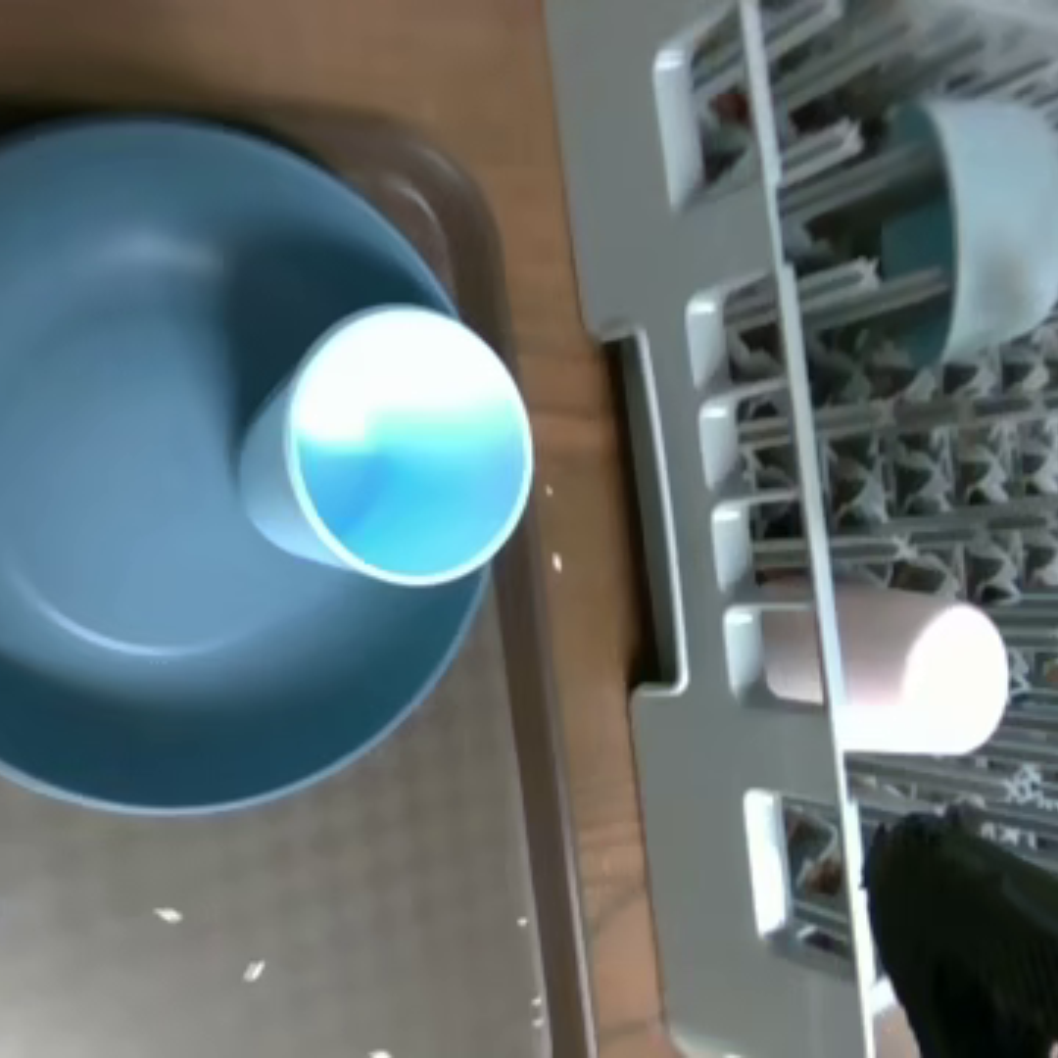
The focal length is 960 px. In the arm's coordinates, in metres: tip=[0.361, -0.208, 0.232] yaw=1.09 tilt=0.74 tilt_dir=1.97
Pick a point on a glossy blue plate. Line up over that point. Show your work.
Glossy blue plate: at (101, 283)
Where the gripper would land: (45, 696)
Offset right in the image ≈ 0.013 m
Offset up in the image ≈ 0.132 m
Image right, in the arm's axes = (cos(yaw), sin(yaw)) = (cos(1.09), sin(1.09)) = (0.462, 0.887)
Image up, in the arm's axes = (-sin(yaw), cos(yaw)) = (-0.887, 0.462)
Move = offset right · image right + offset up · image up = 0.013 · (0.462, 0.887) + 0.132 · (-0.887, 0.462) = (-0.111, 0.073) m
Target = tip + move = (0.361, -0.208) + (-0.111, 0.073) = (0.250, -0.135) m
Length of the move = √((-0.111)² + 0.073²) = 0.133 m
Already lined up (within 0.02 m)? 0.133 ≥ 0.02, so no
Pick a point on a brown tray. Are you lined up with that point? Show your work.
Brown tray: at (374, 936)
Where the gripper would land: (45, 696)
Offset right in the image ≈ 0.119 m
Offset up in the image ≈ -0.092 m
Image right, in the arm's axes = (cos(yaw), sin(yaw)) = (cos(1.09), sin(1.09)) = (0.462, 0.887)
Image up, in the arm's axes = (-sin(yaw), cos(yaw)) = (-0.887, 0.462)
Move = offset right · image right + offset up · image up = 0.119 · (0.462, 0.887) + (-0.092) · (-0.887, 0.462) = (0.137, 0.063) m
Target = tip + move = (0.361, -0.208) + (0.137, 0.063) = (0.498, -0.145) m
Length of the move = √(0.137² + 0.063²) = 0.151 m
Lined up (within 0.02 m)? 0.151 ≥ 0.02, so no
